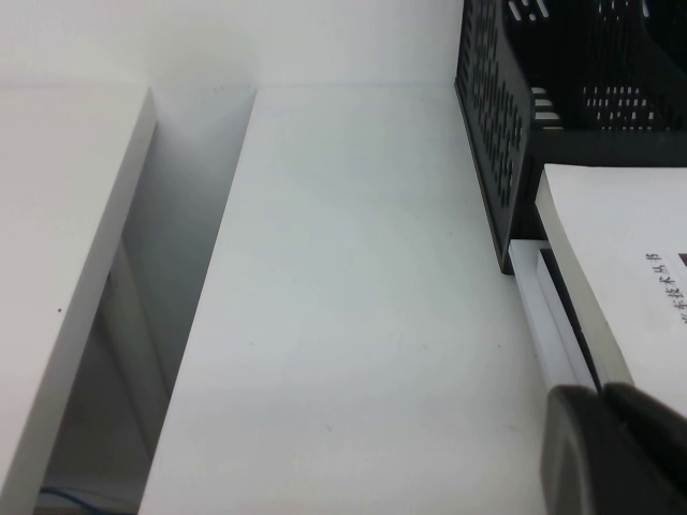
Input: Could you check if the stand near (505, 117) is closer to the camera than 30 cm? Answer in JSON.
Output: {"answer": false}
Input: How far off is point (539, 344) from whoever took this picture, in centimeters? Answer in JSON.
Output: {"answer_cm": 31.1}
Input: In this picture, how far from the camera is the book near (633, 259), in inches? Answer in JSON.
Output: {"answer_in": 11.9}
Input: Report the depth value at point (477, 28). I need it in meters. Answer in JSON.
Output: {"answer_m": 0.489}
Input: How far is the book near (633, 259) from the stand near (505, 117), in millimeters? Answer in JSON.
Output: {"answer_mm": 133}
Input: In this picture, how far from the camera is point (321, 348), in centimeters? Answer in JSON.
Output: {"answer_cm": 34.9}
